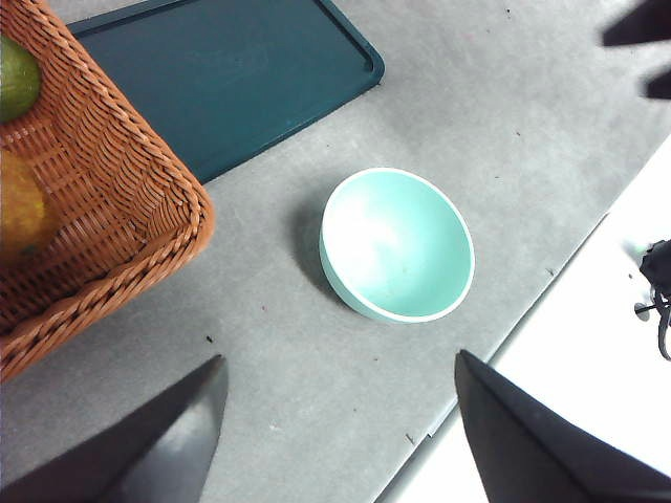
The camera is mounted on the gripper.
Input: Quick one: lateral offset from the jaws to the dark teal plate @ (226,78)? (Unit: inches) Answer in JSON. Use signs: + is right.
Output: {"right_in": -3.9}
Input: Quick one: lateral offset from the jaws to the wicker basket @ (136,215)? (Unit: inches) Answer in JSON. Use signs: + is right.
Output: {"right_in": -5.5}
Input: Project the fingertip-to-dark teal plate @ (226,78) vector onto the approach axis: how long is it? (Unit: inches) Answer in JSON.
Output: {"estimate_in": 12.8}
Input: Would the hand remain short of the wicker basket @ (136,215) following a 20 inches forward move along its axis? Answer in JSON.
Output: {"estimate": false}
